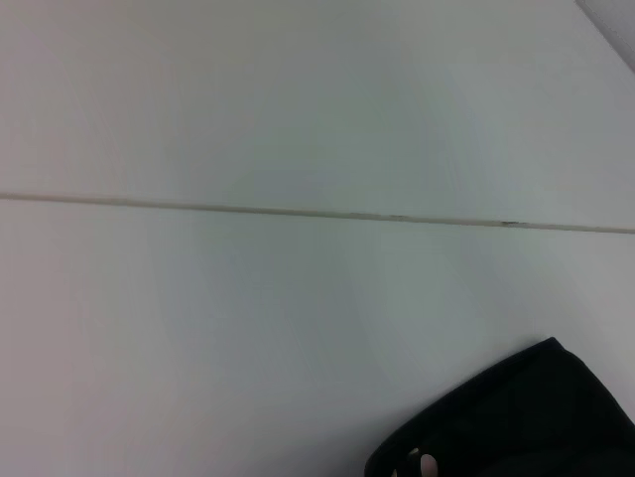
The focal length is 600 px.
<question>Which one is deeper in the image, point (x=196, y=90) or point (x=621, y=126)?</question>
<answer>Point (x=621, y=126).</answer>
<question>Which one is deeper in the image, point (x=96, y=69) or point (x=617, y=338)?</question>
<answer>Point (x=617, y=338).</answer>
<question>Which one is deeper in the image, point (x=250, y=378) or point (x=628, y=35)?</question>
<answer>Point (x=628, y=35).</answer>
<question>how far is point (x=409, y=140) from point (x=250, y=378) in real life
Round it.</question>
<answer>24 cm.</answer>
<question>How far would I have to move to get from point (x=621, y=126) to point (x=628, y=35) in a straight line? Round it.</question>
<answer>24 cm.</answer>
